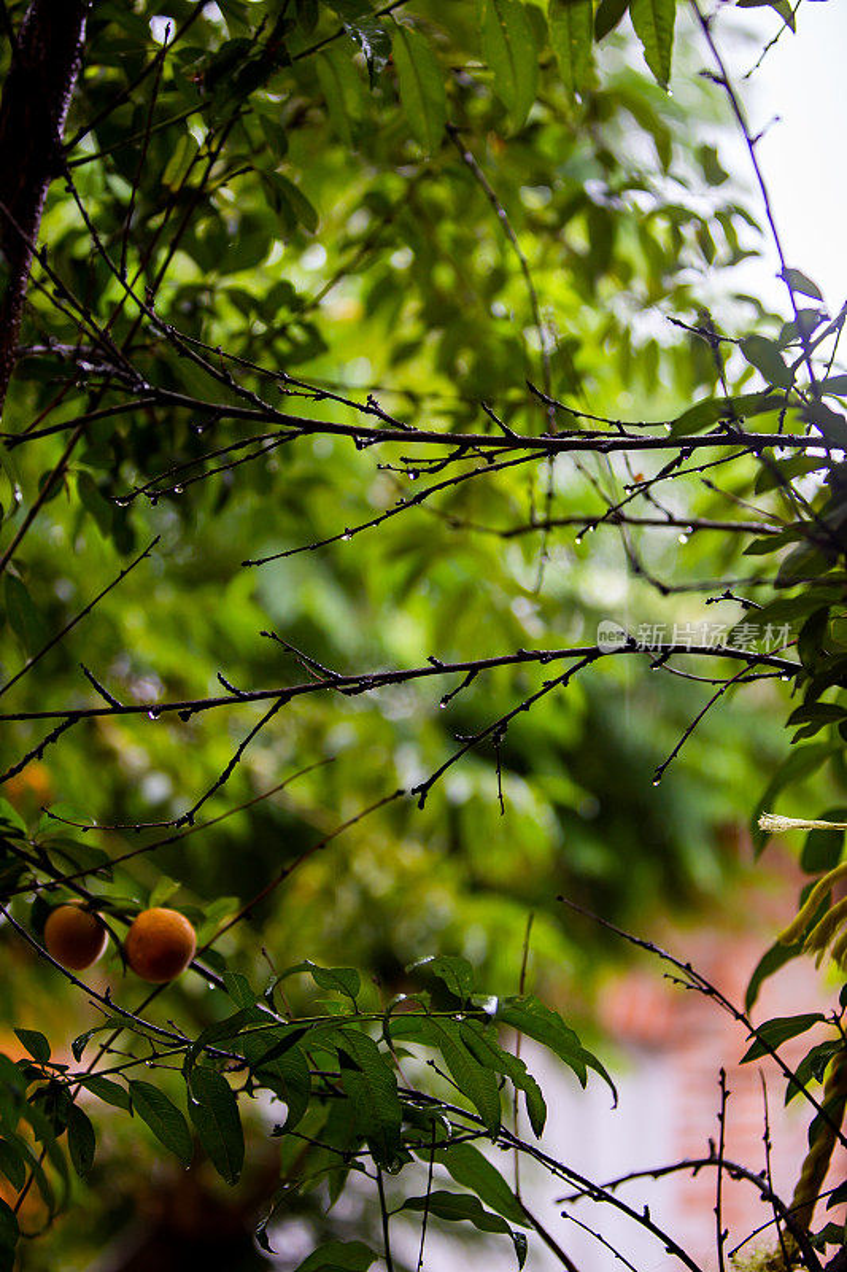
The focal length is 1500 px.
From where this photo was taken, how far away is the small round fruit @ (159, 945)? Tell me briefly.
It's 0.810 metres away.
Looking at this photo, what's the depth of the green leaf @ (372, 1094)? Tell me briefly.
It's 0.677 metres away.
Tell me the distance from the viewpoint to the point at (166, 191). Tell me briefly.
Close to 0.986 metres.
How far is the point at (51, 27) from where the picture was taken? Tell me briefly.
Its depth is about 0.804 metres.
